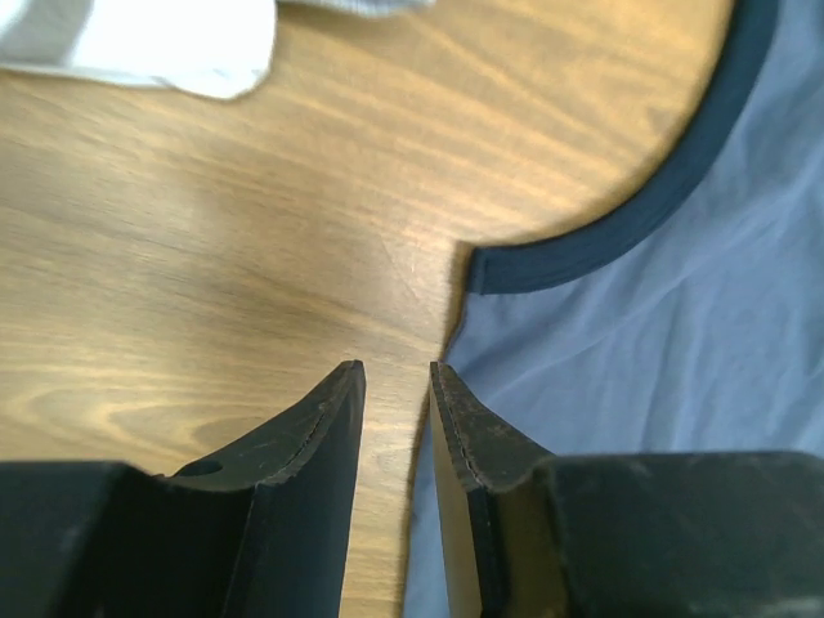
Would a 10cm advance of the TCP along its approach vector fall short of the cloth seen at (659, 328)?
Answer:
Nope.
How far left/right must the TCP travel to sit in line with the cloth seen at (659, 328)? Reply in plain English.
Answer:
I'd say 11.7cm to the right.
